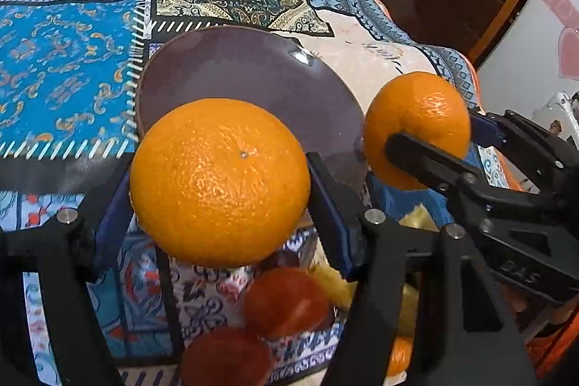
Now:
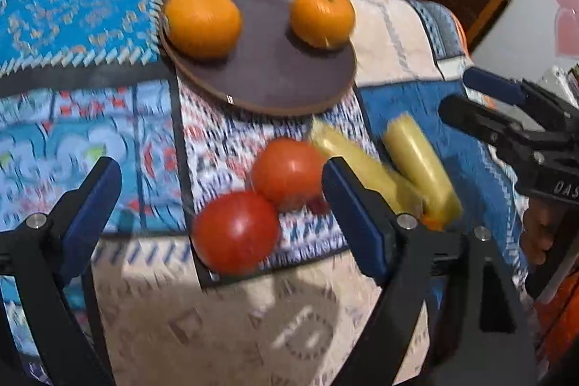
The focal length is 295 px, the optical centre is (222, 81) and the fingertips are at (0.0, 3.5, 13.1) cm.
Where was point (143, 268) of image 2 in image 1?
out of view
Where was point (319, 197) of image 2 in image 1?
[317, 318]
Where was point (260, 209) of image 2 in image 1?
[251, 355]
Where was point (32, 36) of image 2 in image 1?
out of view
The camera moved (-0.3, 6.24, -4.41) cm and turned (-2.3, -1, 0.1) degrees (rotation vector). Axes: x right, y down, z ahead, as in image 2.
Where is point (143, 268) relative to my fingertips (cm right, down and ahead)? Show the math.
In image 1: out of view, so can't triangulate
Depth ~ 13.6 cm
Right of the camera ~ -4.4 cm
Down from the camera ~ 10.4 cm
Offset = (right, down, depth) - fingertips = (-4.4, 10.4, 13.6) - (0.0, 3.5, 13.1) = (-4.4, 6.9, 0.5) cm
If I closed now, would that point be between the fingertips? no
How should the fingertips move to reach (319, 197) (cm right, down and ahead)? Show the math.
In image 1: (317, 318)
Lens distortion: too large to triangulate
Depth ~ 17.8 cm
Right of the camera ~ 6.4 cm
Down from the camera ~ 7.7 cm
Offset = (right, down, depth) - fingertips = (6.4, 7.7, 17.8) - (0.0, 3.5, 13.1) = (6.4, 4.2, 4.7) cm
If I closed now, would that point be between the fingertips? no
